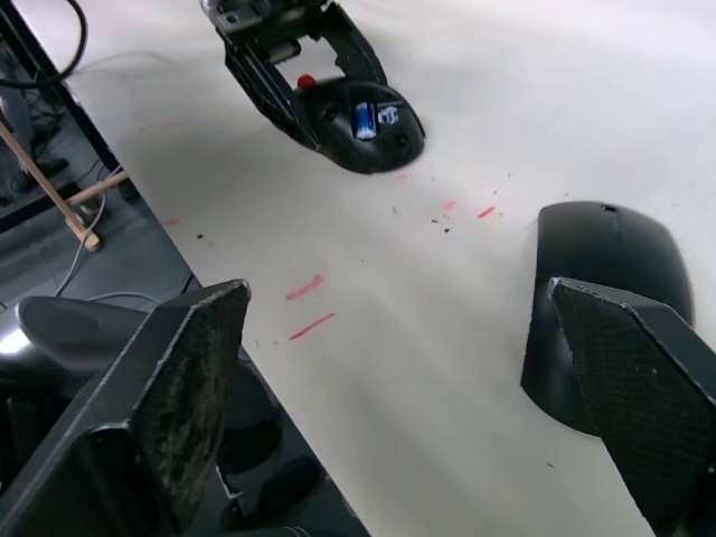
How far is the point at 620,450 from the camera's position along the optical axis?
0.077 m

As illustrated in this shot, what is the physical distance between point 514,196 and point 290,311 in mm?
128

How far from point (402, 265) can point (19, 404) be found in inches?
11.79

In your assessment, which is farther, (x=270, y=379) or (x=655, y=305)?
(x=270, y=379)

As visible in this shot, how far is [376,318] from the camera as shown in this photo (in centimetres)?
18.6

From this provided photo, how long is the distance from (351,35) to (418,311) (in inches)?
7.45

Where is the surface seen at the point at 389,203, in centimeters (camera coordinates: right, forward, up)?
(1.7, 23.3, 3.3)

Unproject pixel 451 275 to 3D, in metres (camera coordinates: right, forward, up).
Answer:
(0.041, 0.196, -0.005)

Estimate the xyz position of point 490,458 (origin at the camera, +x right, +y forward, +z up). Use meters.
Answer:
(0.044, 0.143, -0.064)

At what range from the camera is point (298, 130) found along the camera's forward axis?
10.22 inches

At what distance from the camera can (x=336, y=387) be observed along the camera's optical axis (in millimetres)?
167

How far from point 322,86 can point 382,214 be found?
0.096 m

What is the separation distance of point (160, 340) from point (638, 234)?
0.184 meters

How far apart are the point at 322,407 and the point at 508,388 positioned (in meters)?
0.069

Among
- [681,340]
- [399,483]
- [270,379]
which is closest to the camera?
[681,340]

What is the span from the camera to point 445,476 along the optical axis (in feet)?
0.465

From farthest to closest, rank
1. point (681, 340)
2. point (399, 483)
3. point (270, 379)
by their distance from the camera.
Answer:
1. point (270, 379)
2. point (399, 483)
3. point (681, 340)

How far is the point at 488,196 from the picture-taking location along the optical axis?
229mm

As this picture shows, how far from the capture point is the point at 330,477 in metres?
0.147

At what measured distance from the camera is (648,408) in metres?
0.069

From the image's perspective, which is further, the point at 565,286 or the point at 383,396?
the point at 383,396

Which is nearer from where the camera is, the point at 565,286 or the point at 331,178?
the point at 565,286

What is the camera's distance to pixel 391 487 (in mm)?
142
